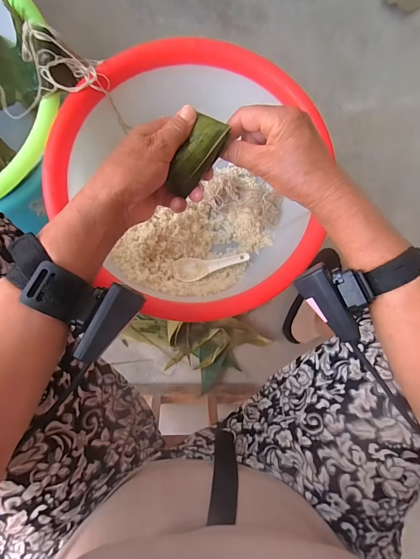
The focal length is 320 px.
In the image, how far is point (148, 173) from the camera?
264 millimetres

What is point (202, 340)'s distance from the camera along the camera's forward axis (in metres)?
0.758

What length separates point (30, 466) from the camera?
0.281 meters

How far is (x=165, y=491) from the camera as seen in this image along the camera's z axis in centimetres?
28.7

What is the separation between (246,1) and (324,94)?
34.9 cm

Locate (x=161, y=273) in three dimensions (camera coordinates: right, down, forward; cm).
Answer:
(-7.1, -0.8, 46.6)

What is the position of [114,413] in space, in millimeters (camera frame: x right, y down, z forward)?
(-108, 151, 363)

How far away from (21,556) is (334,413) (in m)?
0.321

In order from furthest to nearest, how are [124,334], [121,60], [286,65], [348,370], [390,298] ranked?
1. [286,65]
2. [124,334]
3. [121,60]
4. [348,370]
5. [390,298]

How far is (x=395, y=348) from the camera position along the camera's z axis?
10.39 inches

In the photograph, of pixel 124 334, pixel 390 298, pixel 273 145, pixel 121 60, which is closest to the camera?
pixel 390 298

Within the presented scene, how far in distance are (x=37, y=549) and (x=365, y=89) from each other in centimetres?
114.9

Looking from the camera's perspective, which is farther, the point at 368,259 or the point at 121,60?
the point at 121,60

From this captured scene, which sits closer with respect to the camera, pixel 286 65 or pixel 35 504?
pixel 35 504

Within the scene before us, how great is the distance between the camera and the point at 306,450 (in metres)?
0.343

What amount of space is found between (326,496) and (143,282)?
1.048 feet

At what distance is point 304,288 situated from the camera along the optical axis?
0.284 m

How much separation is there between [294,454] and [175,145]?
337mm

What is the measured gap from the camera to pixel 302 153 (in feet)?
0.884

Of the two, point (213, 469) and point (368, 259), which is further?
point (213, 469)

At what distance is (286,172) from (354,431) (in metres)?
0.258

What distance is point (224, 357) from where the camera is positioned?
0.740 m

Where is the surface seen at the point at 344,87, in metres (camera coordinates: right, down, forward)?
(0.383, -0.546, 0.916)
